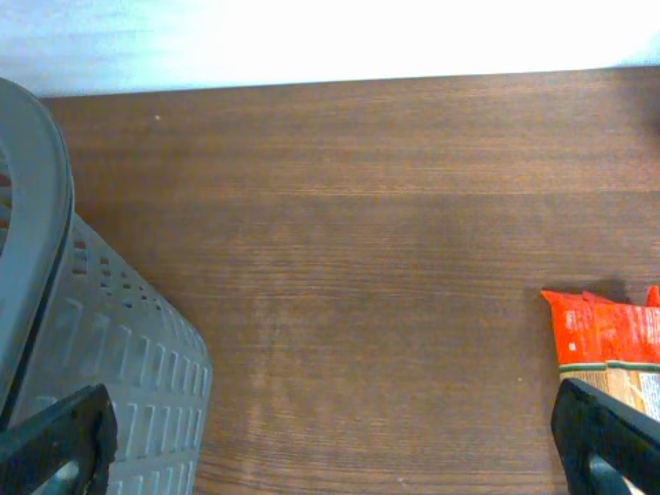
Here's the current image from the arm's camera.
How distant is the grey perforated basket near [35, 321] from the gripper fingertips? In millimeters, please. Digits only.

106

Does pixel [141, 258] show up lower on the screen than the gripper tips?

no

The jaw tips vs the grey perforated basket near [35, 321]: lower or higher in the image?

lower

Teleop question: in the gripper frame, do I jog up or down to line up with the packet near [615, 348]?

down

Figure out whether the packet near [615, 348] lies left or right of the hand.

right

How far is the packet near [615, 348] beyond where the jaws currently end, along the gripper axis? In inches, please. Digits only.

8.1

